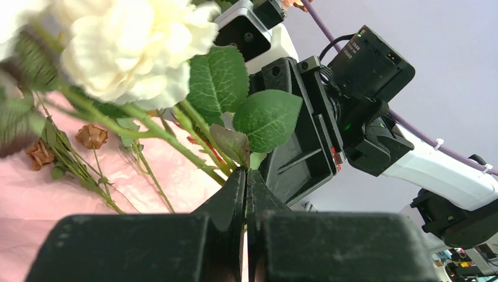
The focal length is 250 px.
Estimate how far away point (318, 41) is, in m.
0.71
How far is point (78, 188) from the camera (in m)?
0.40
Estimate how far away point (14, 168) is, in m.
0.36
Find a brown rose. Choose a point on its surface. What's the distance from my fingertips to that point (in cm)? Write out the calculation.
Where the fingertips would meet: at (243, 172), depth: about 14.9 cm
Brown rose: at (92, 136), depth: about 43.1 cm
Forward = object depth - fingertip depth = 43.1 - 14.9 = 28.2 cm
Right of the fingertips: about -26.5 cm
Down from the fingertips: about -2.7 cm
Straight-line distance = sqrt(forward^2 + right^2 + down^2) = sqrt(28.2^2 + (-26.5)^2 + (-2.7)^2) = 38.8 cm
